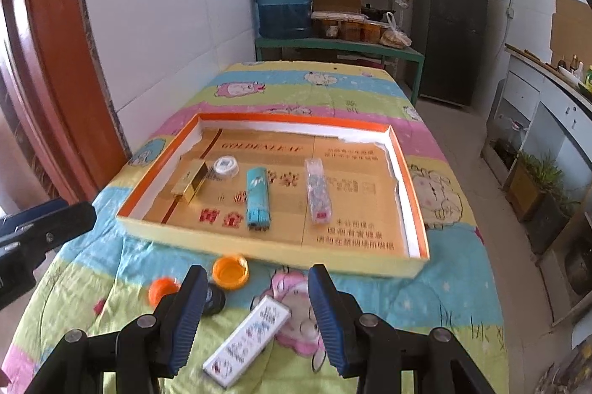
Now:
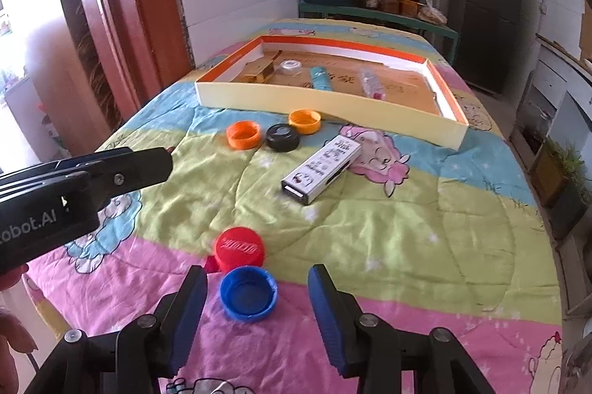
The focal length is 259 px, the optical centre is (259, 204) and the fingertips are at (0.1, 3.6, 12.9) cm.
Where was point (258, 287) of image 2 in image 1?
out of view
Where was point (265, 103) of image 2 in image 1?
[190, 244]
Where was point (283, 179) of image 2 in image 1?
[204, 365]
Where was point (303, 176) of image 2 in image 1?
[223, 364]
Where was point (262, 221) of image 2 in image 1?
out of view
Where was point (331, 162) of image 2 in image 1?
[253, 344]
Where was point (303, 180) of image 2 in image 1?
[222, 369]
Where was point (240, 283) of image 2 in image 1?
out of view
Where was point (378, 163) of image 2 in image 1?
[310, 327]
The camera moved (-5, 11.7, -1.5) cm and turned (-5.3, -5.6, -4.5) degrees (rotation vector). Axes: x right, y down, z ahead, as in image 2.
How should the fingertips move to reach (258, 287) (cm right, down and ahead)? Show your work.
Same point in image 1: out of view, so can't triangulate
Depth ≈ 13.9 cm
Right of the camera ≈ 0.0 cm
Down from the camera ≈ 4.6 cm
Offset = (right, down, depth) - fingertips = (0.0, 4.6, 13.9) - (0.1, 3.6, 12.9) = (-0.1, 1.0, 1.0) cm
Between the fingers? maybe
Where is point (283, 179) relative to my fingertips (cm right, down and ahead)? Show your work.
Same point in image 1: (204, 365)
Lens distortion: too large to triangulate
Depth ≈ 18.4 cm
Right of the camera = (x - centre x) * depth / focal length = (283 - 259) * 18.4 / 259 = 1.7 cm
Down from the camera = (y - centre y) * depth / focal length = (179 - 204) * 18.4 / 259 = -1.8 cm
Offset = (right, down, depth) - fingertips = (1.7, -1.8, 18.4) - (0.1, 3.6, 12.9) = (1.6, -5.4, 5.5) cm
Between the fingers? no
